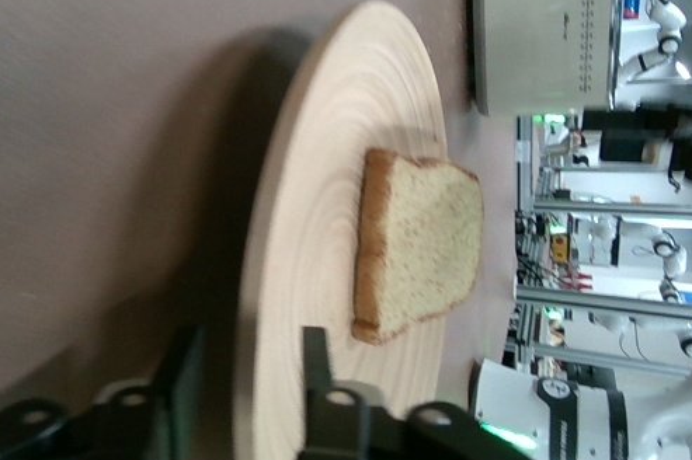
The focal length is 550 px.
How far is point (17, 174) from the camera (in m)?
0.144
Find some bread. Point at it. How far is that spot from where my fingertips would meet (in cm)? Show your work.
Where the fingertips would meet: pixel (251, 378), depth: about 16.4 cm
Bread: pixel (423, 205), depth: about 34.6 cm
Forward = object depth - fingertip depth = 34.6 - 16.4 = 18.2 cm
Right of the fingertips: about 9.8 cm
Down from the fingertips: about -4.2 cm
Distance = sqrt(forward^2 + right^2 + down^2) = sqrt(18.2^2 + 9.8^2 + (-4.2)^2) = 21.1 cm
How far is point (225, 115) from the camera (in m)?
0.229
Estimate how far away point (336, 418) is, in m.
0.111
